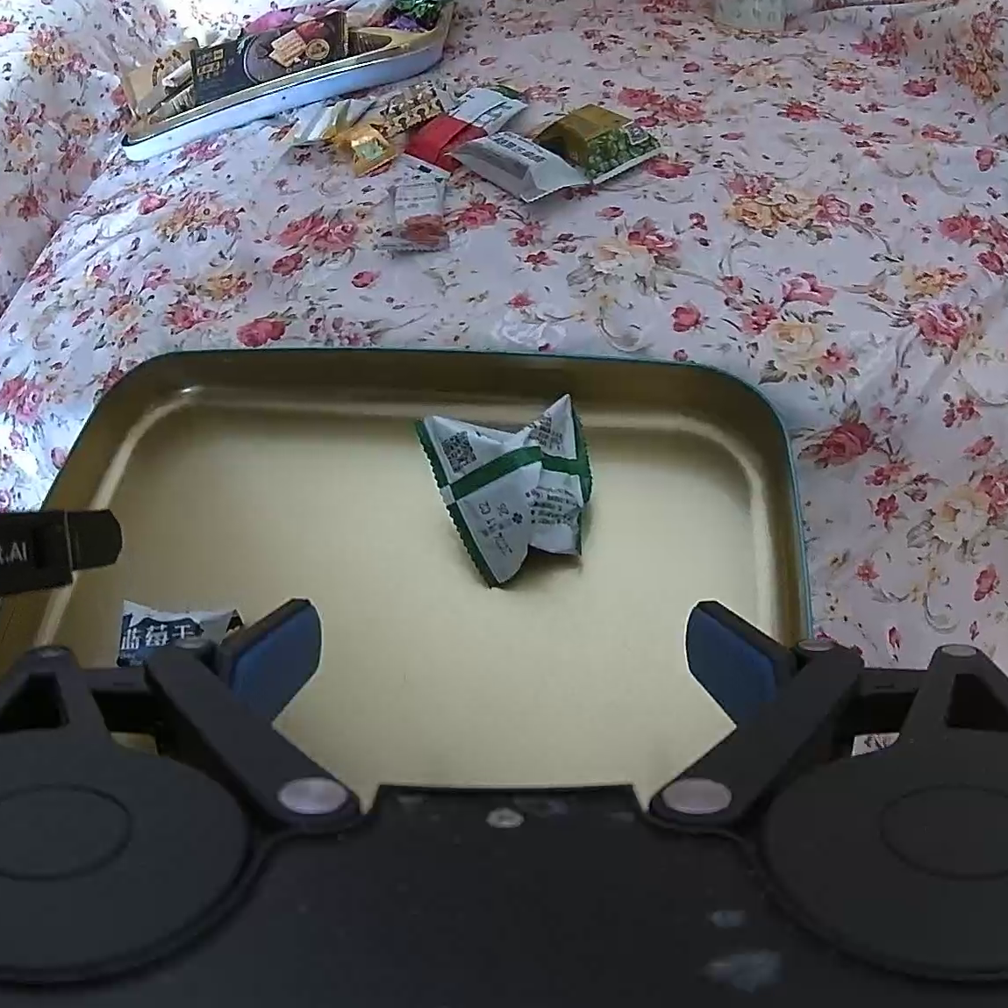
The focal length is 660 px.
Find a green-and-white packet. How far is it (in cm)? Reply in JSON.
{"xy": [514, 493], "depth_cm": 22.5}
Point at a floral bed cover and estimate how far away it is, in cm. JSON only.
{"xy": [918, 211], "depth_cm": 28.4}
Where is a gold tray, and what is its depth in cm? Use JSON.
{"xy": [260, 481], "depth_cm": 27.6}
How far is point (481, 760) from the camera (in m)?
0.202
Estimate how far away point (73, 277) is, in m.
0.387
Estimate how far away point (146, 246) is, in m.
0.388
